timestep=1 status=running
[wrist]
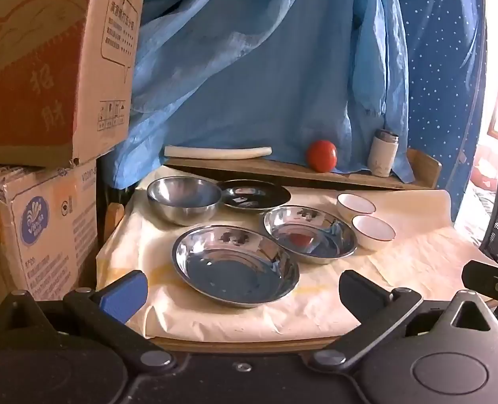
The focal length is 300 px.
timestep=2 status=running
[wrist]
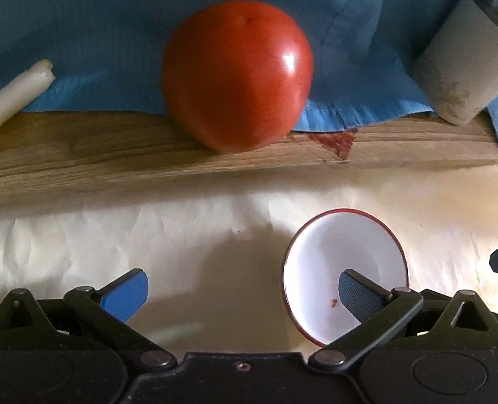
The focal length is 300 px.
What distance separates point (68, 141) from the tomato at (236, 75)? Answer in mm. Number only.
104
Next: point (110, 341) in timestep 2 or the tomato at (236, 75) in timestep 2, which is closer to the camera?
point (110, 341) in timestep 2
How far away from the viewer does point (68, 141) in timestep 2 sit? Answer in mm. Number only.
142
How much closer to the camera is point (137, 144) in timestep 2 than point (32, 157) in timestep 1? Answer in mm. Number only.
64
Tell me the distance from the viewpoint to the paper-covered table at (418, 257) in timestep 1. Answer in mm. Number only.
561
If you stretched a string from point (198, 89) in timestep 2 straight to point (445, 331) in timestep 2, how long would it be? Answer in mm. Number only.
118
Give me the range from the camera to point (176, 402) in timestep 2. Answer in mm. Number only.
45
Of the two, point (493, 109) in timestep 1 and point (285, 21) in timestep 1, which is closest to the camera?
point (285, 21) in timestep 1
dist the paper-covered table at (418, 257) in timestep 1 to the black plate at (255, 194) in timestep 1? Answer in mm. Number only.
388
